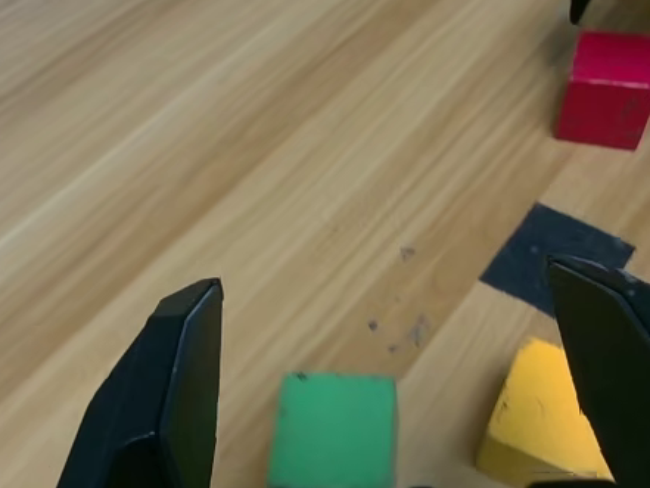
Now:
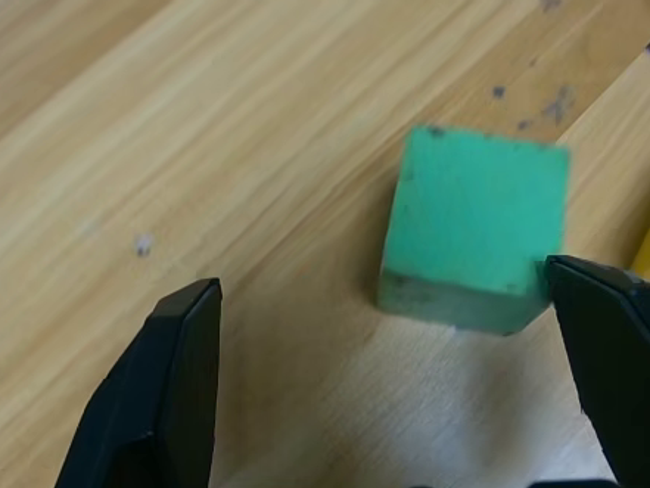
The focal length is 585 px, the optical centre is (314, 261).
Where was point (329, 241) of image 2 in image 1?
[249, 457]
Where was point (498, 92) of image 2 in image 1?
[373, 324]
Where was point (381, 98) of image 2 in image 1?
[286, 338]
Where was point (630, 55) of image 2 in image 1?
[467, 285]
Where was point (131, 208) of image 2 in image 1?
hidden
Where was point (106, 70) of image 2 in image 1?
[85, 337]
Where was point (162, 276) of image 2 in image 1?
out of view
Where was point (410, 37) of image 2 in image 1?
[307, 290]
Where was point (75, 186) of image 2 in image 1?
[59, 431]
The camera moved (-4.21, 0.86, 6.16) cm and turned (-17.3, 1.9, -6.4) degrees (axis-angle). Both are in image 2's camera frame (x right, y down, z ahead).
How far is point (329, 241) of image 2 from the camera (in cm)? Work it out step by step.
Match in image 1: (249, 457)
Lens distortion: small
Corrected for the turn = (249, 457) rotated by (17.3, -1.9, 6.4) degrees = (222, 265)
Shift in x = 222 - 329 = -107 px
Pixels from centre = 222 - 314 = -92 px
Depth = (focal length * move right - pixels from centre * move ahead) / shift = (585 * (-4.21) - (-92) * 6.16) / (-107) = (-2462.85 - (-566.72)) / (-107) = -1896.13 / (-107) = 17.7 cm
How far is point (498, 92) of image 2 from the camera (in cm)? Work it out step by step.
Match in image 1: (373, 324)
Lens distortion: small
Corrected for the turn = (373, 324) rotated by (17.3, -1.9, 6.4) degrees = (356, 151)
Shift in x = 356 - 498 = -142 px
Pixels from centre = 356 - 314 = 42 px
Depth = (focal length * move right - pixels from centre * move ahead) / shift = (585 * (-4.21) - 42 * 6.16) / (-142) = (-2462.85 - 258.72) / (-142) = -2721.57 / (-142) = 19.2 cm
